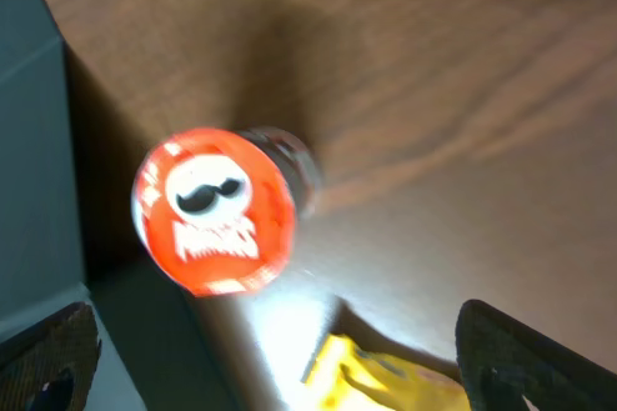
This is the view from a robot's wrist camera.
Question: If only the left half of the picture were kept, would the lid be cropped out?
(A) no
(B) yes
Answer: (A)

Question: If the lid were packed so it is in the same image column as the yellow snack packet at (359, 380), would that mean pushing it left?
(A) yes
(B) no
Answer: (B)

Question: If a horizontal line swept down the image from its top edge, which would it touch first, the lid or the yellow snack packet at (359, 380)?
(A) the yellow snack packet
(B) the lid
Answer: (B)

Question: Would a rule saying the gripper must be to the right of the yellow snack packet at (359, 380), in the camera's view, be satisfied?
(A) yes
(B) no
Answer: (B)

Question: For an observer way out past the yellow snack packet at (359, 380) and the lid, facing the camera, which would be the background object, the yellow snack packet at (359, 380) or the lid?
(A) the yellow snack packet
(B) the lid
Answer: (B)

